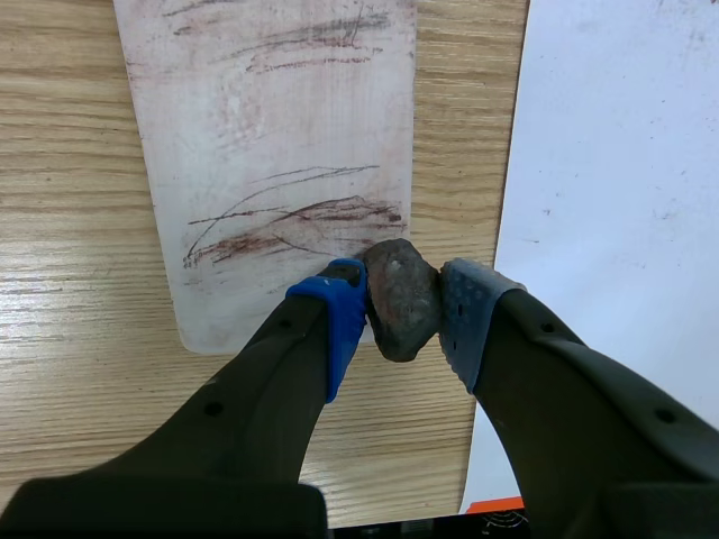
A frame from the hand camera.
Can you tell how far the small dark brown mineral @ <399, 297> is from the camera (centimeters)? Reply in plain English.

The small dark brown mineral @ <399, 297> appears at a camera distance of 11.7 cm.

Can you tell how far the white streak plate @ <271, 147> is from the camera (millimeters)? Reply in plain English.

The depth of the white streak plate @ <271, 147> is 95 mm.

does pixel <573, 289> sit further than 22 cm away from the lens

no

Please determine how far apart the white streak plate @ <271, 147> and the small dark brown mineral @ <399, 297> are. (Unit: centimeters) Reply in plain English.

The straight-line distance between the white streak plate @ <271, 147> and the small dark brown mineral @ <399, 297> is 4.9 cm.

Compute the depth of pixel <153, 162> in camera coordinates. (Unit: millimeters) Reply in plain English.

Pixel <153, 162> lies at roughly 93 mm from the camera.

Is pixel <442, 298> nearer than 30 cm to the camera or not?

yes

